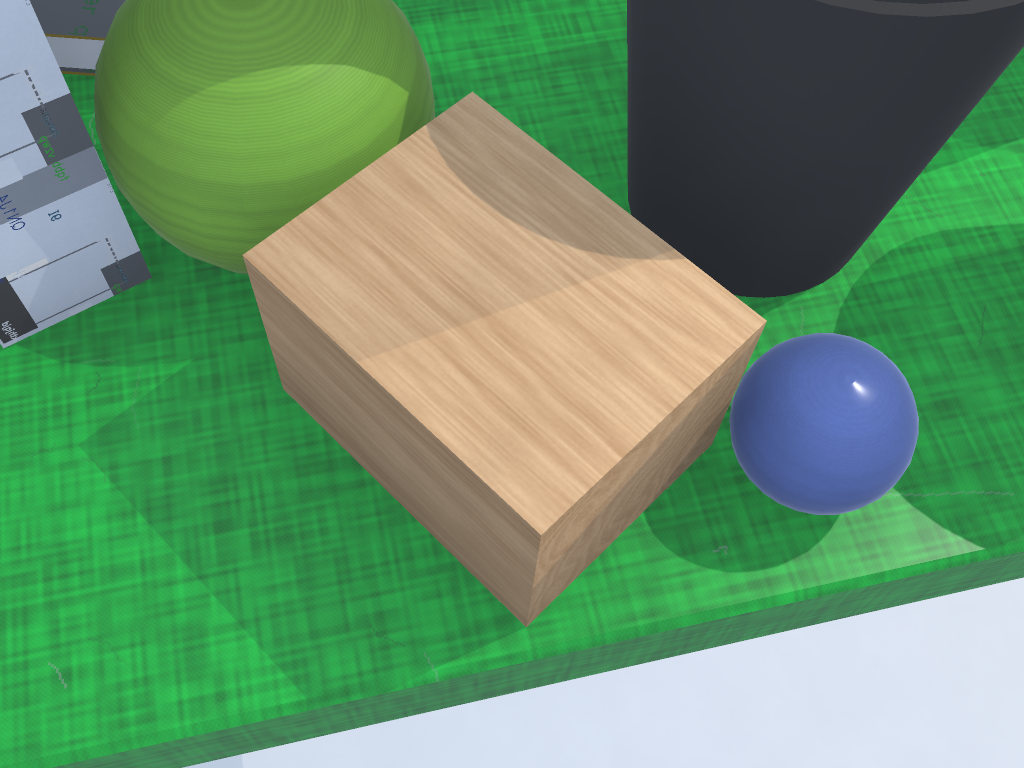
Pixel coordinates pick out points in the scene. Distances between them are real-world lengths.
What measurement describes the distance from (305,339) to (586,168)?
0.112 metres

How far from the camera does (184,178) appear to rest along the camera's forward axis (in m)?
0.227

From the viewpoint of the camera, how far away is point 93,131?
0.299 meters

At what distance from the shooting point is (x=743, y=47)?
0.200 metres

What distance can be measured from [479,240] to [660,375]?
46mm

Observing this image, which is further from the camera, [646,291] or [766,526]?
[766,526]

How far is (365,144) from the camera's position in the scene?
0.232 m

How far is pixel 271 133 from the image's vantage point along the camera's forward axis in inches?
8.76

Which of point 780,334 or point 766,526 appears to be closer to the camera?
point 766,526

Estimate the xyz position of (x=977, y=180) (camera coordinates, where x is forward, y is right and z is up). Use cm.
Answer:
(30.2, 12.8, 5.6)

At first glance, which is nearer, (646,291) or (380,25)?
(646,291)

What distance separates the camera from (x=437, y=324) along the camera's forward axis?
208mm

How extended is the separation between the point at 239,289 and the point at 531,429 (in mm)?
111

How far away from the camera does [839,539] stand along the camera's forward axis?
0.249 m

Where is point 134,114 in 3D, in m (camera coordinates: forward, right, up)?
(0.226, -0.078, 0.056)

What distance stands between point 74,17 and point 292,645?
0.184 metres

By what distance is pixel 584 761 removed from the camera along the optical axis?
3.466 feet
